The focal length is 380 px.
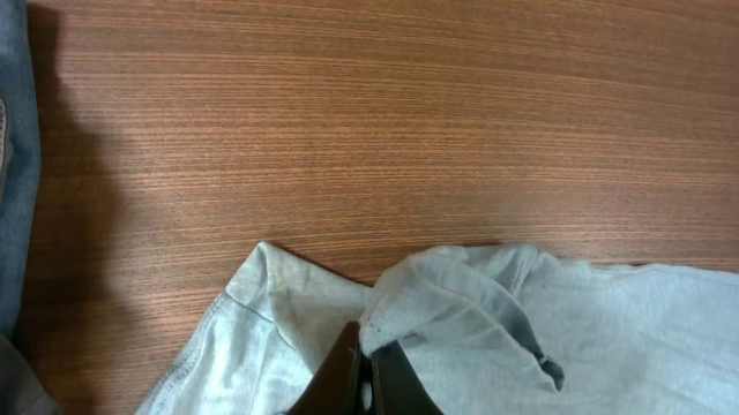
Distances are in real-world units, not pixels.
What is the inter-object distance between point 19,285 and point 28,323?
21 mm

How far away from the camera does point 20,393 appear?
17.3cm

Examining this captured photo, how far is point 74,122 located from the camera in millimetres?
207

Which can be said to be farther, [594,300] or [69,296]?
[594,300]

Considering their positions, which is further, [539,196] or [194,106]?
[539,196]

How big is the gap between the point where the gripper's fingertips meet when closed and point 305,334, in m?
0.126

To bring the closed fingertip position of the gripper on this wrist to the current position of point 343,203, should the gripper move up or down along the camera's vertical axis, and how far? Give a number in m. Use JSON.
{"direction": "up", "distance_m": 0.037}

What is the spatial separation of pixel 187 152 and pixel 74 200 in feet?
0.208

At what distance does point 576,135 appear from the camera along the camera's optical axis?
0.268 metres

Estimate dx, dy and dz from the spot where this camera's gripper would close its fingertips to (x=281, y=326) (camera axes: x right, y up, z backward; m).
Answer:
(-0.049, -0.032, -0.114)

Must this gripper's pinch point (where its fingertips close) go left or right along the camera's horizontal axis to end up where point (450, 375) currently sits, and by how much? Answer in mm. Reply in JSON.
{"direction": "right", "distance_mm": 52}

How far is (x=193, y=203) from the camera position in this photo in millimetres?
213

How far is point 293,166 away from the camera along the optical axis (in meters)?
0.227

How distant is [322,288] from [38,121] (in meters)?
0.182

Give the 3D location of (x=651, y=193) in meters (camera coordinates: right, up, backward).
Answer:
(0.208, 0.011, -0.274)

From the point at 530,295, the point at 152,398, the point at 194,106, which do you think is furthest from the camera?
the point at 530,295

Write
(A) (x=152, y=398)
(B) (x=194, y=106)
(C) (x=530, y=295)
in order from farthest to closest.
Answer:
(C) (x=530, y=295), (B) (x=194, y=106), (A) (x=152, y=398)

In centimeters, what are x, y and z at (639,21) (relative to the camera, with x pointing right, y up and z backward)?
(21.2, 14.8, -29.2)

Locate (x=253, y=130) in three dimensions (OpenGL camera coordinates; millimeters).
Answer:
(-70, 47, -225)

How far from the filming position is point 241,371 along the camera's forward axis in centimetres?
20.4

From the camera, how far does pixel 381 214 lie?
0.766 feet

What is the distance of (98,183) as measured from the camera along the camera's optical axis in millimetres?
205

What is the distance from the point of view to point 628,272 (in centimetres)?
25.9

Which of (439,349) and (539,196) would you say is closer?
(439,349)

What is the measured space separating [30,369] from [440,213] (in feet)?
0.750

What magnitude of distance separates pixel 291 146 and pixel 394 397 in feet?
0.619

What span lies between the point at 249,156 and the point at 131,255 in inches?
3.33
